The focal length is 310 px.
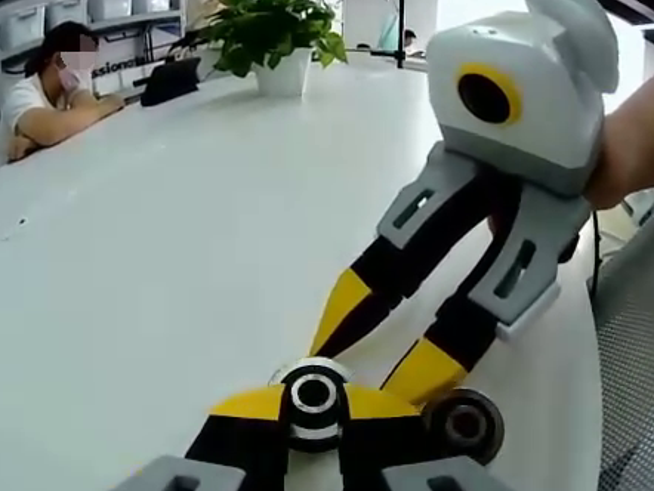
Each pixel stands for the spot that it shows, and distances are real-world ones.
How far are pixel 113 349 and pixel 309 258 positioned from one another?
0.488 ft

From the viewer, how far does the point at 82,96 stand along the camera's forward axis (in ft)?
2.35

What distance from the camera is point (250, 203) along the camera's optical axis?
0.29 metres

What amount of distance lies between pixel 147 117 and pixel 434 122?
2.195 ft

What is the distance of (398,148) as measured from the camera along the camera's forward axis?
0.41 m

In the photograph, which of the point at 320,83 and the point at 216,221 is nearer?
the point at 216,221

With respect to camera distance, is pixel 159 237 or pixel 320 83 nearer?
pixel 159 237

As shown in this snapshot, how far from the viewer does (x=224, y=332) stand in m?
0.17

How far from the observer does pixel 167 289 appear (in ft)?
0.64

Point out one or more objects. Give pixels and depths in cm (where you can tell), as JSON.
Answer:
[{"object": "seated person", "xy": [43, 107]}, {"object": "potted plant", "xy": [270, 28], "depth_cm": 57.4}]

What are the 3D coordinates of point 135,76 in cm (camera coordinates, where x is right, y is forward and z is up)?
(-153.3, 189.5, 135.5)

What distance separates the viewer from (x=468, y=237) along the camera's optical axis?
9.80 inches

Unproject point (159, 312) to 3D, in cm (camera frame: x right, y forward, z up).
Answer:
(-10.7, 17.7, -4.3)

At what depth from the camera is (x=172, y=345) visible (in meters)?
0.16

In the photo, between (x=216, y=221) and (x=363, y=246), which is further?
(x=216, y=221)

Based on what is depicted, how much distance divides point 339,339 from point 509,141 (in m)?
0.12

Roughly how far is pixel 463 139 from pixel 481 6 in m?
5.53

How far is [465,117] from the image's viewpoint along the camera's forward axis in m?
0.11
